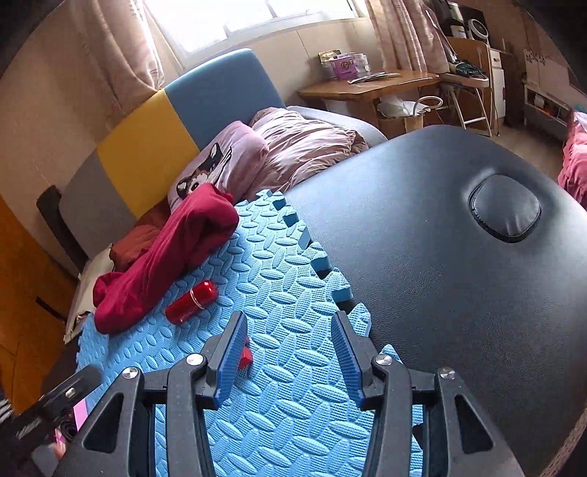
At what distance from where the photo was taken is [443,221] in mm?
213

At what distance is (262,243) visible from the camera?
285 mm

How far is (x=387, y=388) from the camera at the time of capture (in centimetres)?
6.1

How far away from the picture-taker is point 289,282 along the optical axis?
0.23 metres

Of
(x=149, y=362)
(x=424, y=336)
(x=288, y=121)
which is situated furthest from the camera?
(x=288, y=121)

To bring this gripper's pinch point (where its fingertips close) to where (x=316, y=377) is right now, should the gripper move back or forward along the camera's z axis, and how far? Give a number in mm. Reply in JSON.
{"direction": "forward", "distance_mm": 32}

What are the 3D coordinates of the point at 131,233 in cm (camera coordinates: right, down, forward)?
(-48.1, -6.8, 56.6)

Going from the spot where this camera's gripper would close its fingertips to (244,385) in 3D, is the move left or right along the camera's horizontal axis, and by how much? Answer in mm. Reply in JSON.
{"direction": "left", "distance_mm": 40}

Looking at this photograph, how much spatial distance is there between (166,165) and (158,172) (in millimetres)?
43

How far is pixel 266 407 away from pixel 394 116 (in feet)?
3.27

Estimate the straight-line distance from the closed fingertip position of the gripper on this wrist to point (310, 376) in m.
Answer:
0.07

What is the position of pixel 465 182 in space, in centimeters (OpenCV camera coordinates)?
(26.0, -10.9, 24.4)

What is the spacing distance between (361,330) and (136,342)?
30.3cm

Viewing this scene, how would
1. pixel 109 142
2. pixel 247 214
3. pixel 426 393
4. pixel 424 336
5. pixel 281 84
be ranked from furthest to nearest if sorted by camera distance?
pixel 281 84, pixel 109 142, pixel 247 214, pixel 424 336, pixel 426 393

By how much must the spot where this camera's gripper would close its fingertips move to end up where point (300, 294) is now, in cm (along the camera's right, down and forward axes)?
(1.0, 0.1, 9.0)

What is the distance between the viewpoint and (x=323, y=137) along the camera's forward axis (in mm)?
422

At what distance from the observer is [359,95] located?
59.7 cm

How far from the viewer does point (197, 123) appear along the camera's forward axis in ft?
2.24

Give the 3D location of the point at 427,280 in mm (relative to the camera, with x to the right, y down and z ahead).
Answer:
(127, 23, 177)

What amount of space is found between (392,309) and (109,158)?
3.373 ft

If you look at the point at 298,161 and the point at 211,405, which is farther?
the point at 298,161

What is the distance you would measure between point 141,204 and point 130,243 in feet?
1.06

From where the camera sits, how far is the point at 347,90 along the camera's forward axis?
650 mm

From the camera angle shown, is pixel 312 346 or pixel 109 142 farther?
pixel 109 142

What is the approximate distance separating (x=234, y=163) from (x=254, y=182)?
0.231ft

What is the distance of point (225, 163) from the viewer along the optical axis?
524 millimetres
